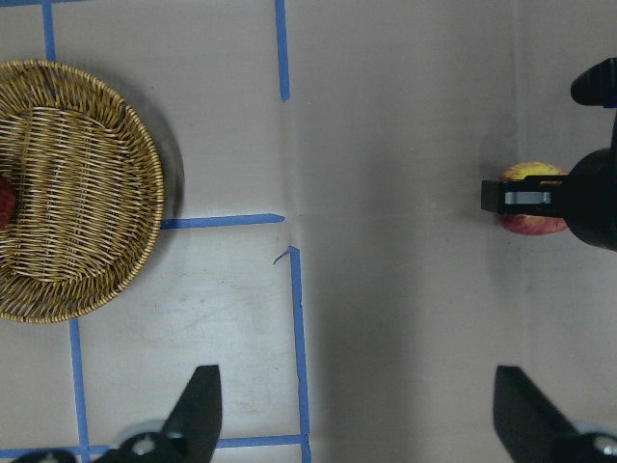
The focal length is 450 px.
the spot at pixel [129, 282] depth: 0.43 meters
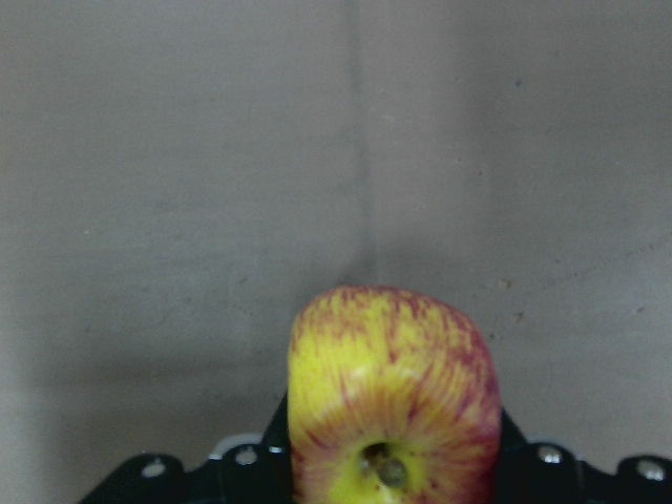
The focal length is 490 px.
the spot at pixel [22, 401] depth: 0.16 meters
